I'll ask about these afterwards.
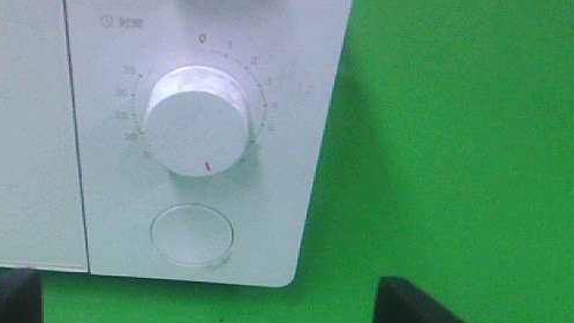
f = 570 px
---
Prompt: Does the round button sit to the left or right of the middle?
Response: left

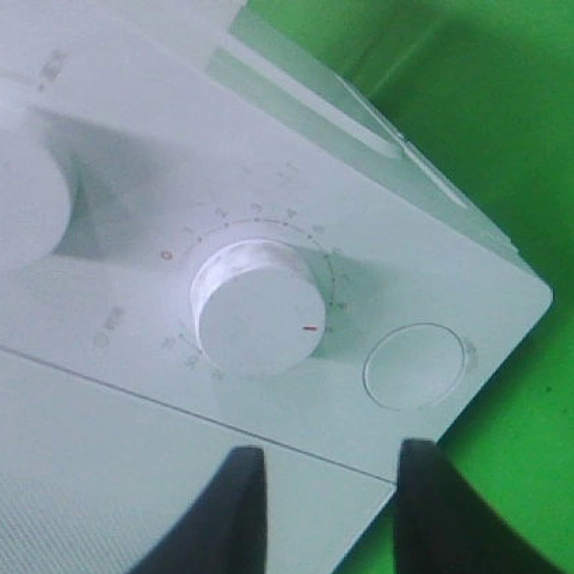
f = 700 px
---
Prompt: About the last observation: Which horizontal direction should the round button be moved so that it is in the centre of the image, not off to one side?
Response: left

